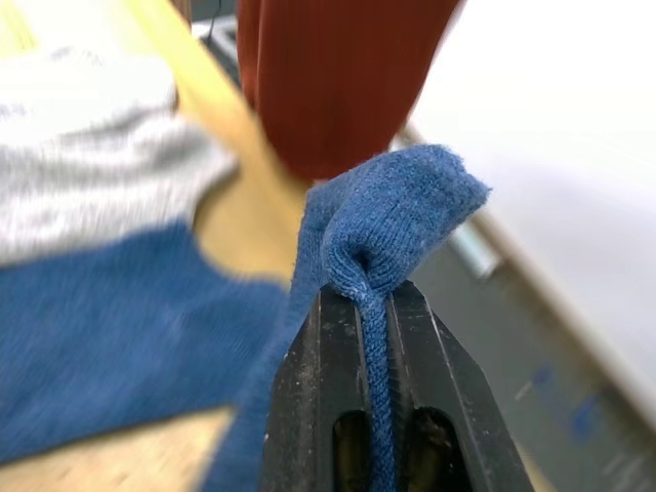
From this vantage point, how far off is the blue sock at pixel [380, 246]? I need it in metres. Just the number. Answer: 0.080
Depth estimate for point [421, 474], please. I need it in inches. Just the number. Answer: 2.4
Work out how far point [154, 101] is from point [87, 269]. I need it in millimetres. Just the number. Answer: 126
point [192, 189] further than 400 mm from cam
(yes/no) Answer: no
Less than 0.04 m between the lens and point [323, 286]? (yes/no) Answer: no
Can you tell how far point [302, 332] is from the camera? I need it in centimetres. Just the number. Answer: 7.1
